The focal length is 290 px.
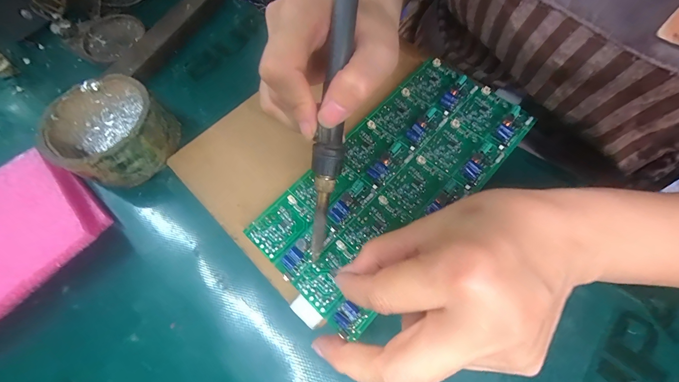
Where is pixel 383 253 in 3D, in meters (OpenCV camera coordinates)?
(0.024, 0.034, 0.158)

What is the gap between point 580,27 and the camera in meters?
0.160

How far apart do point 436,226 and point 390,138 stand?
0.110 metres

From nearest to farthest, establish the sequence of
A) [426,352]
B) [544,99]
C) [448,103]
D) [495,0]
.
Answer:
[426,352] < [495,0] < [544,99] < [448,103]

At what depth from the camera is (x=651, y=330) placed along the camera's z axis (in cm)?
18.4

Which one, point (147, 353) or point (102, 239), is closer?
point (147, 353)

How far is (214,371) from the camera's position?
0.622 ft

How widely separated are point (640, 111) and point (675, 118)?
0.58 inches

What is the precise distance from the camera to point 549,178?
0.238 m

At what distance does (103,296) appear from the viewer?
21.3cm

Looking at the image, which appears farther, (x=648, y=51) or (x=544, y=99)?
(x=544, y=99)

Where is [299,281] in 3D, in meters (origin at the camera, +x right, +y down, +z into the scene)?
(-0.027, 0.061, 0.195)

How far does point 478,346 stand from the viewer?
105 millimetres

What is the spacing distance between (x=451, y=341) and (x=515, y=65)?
0.198 meters

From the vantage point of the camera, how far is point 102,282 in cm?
21.8

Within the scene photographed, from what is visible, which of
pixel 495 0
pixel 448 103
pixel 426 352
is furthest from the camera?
pixel 448 103

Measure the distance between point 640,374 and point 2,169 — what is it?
0.469 meters

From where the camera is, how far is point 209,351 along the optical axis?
0.194 m

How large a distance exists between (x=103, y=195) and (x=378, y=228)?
0.230 meters

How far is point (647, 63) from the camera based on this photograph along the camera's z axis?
14.5 centimetres

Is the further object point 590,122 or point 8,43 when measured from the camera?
point 8,43

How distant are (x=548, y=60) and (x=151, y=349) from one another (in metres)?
0.323

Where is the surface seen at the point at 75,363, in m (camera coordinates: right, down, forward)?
(-0.178, 0.116, 0.193)
